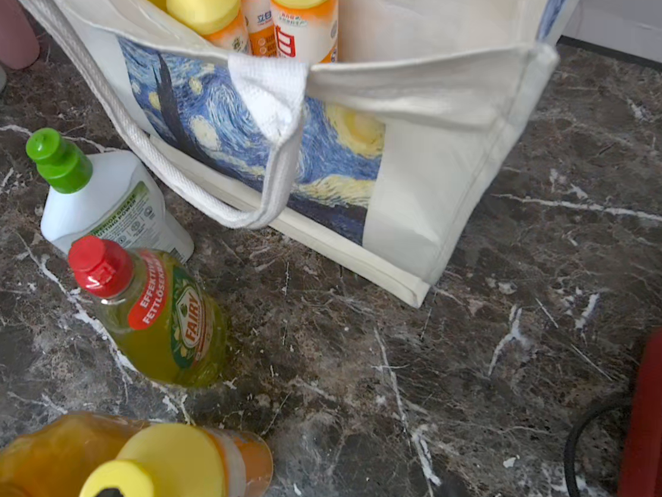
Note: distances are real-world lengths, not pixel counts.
<question>How much distance lies between the spot at pixel (118, 325) and the spot at pixel (337, 258), point to point?</question>
<answer>The vector from the spot at pixel (118, 325) to the spot at pixel (337, 258) has a length of 0.228 metres.</answer>
<question>How far is the small yellow-capped bottle near (179, 493) from me, looking through this camera?</question>
<answer>The small yellow-capped bottle near (179, 493) is at a depth of 0.147 metres.</answer>
<question>I'm trying to figure out if the spot at pixel (298, 308) or the spot at pixel (118, 325) is closer to the camera. Which?</question>
<answer>Of the two, the spot at pixel (298, 308) and the spot at pixel (118, 325), the one nearest the camera is the spot at pixel (118, 325).</answer>
<question>What's the length of the vector from the spot at pixel (323, 444) to the small yellow-capped bottle near (179, 493)?</question>
<answer>Measured in 3D, the distance from the spot at pixel (323, 444) to the small yellow-capped bottle near (179, 493) is 0.221 metres.</answer>
<question>I'd like the distance from the camera to the spot at pixel (323, 444).</question>
<answer>The camera depth at the spot at pixel (323, 444) is 0.349 metres.</answer>
